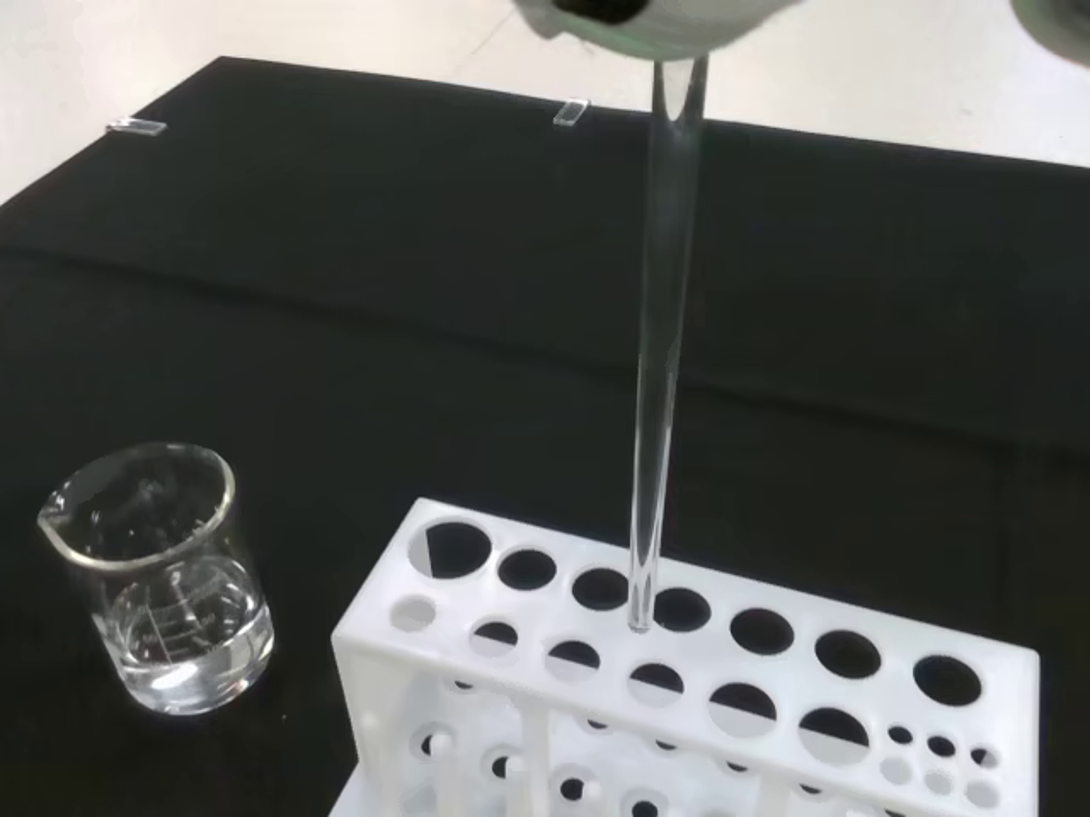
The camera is 0.38 metres above the table.
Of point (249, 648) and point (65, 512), point (65, 512) is higher.
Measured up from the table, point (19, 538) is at 0.00 metres.
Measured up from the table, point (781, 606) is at 0.09 metres.
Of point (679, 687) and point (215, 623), point (679, 687) is higher.
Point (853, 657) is 0.05 metres above the table.
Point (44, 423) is 0.00 metres above the table.
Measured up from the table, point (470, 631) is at 0.09 metres.
